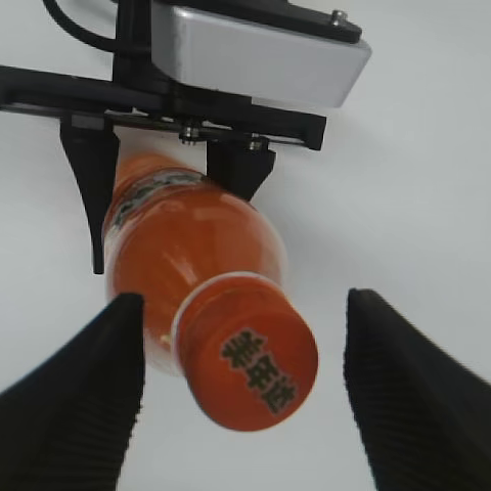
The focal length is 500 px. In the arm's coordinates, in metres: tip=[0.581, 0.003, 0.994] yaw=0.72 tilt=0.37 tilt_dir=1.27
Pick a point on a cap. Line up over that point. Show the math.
Cap: pixel (254, 366)
Spot straight below the gripper: (249, 331)
Offset right in the image ≈ -0.004 m
Offset up in the image ≈ 0.000 m
Image right, in the arm's axes = (cos(yaw), sin(yaw)) = (cos(0.72), sin(0.72)) = (0.752, 0.659)
Image up, in the arm's axes = (-sin(yaw), cos(yaw)) = (-0.659, 0.752)
Move = offset right * image right + offset up * image up = -0.004 * (0.752, 0.659) + 0.000 * (-0.659, 0.752) = (-0.003, -0.003) m
Goal = tip + move = (0.581, 0.003) + (-0.003, -0.003) = (0.578, 0.000) m
Length of the move = sqrt((-0.003)^2 + (-0.003)^2) = 0.004 m
Lined up before moving (within 0.02 m)? 0.004 < 0.02, so yes
